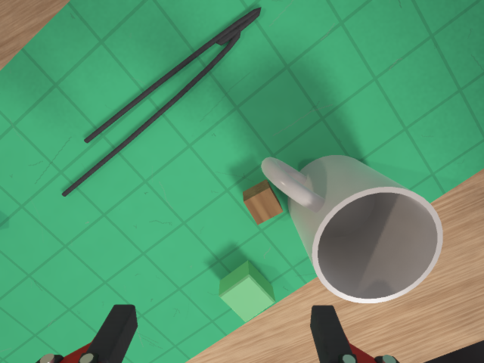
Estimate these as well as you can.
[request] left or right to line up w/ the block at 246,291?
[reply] Right
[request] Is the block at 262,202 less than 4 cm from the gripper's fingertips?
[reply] No
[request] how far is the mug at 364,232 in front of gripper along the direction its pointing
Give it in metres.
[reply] 0.090 m
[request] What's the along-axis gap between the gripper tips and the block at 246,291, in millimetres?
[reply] 77 mm
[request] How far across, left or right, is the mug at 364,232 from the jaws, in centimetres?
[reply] 10.3 cm to the right
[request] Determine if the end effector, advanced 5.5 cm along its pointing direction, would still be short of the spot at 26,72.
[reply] Yes
